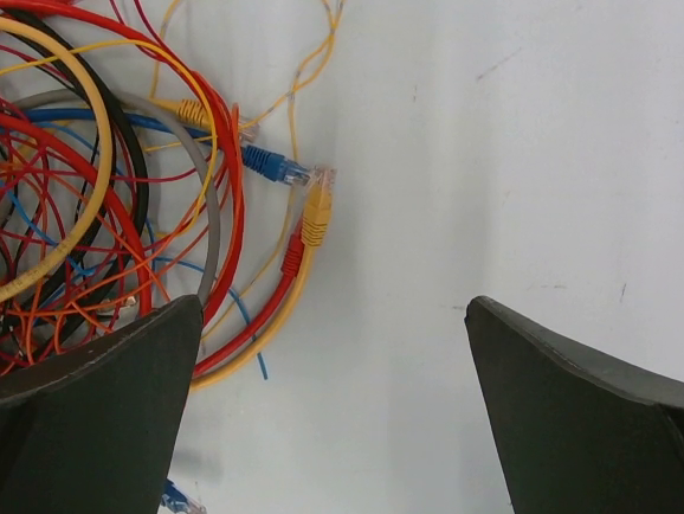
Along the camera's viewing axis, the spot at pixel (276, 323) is 0.259 m out.
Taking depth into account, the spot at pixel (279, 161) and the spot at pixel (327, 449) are 0.170 m apart.
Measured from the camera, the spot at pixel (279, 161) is 0.252 m away.
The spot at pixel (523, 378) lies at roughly 0.107 m from the camera.
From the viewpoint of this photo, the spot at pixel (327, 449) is 0.276 m away.
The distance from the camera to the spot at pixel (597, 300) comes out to 0.283 m.
